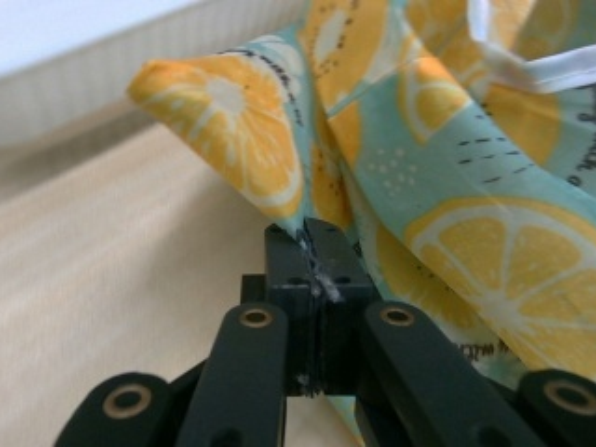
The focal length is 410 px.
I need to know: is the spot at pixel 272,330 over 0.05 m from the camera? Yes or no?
yes
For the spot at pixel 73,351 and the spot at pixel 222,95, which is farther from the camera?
spot at pixel 73,351
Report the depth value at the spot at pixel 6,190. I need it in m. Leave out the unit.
0.12
